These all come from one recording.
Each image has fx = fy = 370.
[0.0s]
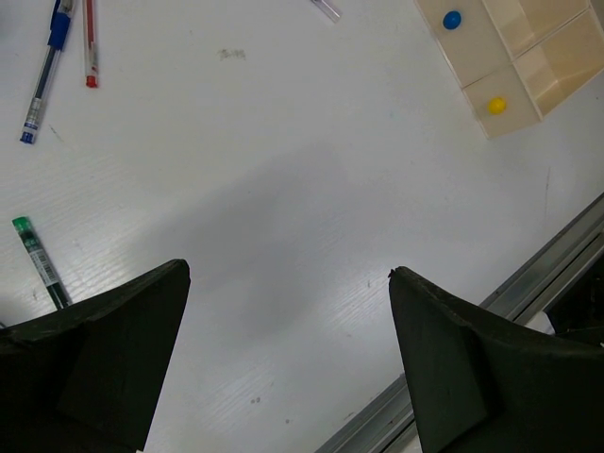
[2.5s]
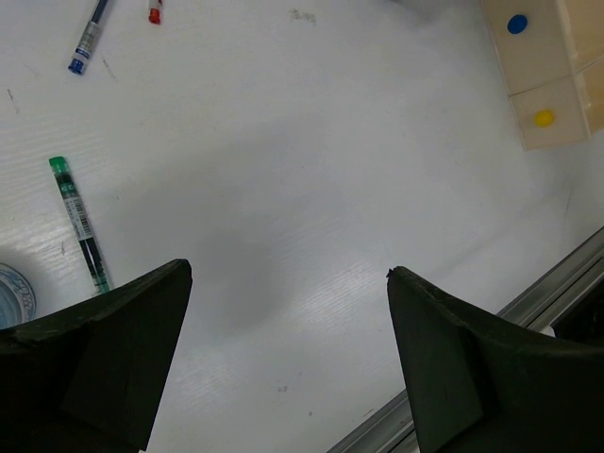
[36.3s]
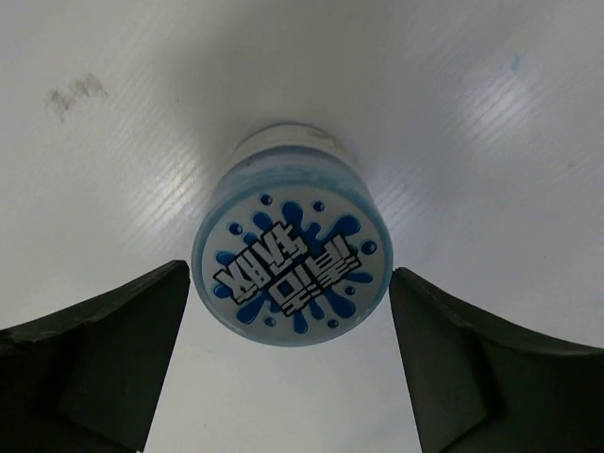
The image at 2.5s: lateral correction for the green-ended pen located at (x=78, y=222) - Left.
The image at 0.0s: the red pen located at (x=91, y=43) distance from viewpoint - 0.318 metres.
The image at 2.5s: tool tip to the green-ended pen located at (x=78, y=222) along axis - 0.082 metres.
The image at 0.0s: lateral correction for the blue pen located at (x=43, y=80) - Left.
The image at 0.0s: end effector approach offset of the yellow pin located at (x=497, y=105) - 0.309 metres.
